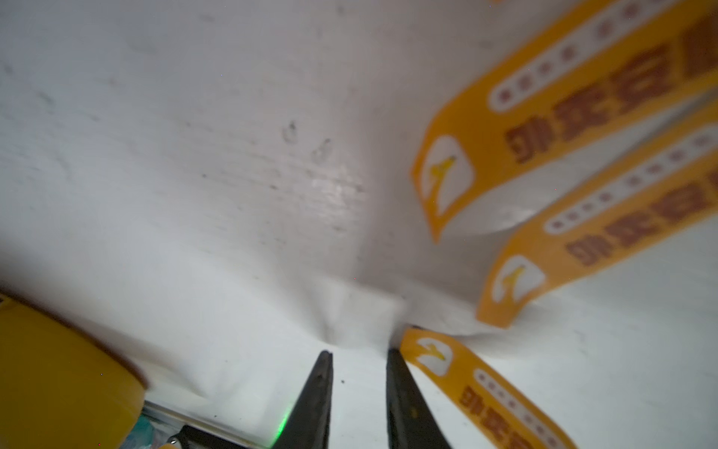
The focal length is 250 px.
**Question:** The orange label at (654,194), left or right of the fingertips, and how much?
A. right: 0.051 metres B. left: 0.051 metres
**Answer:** A

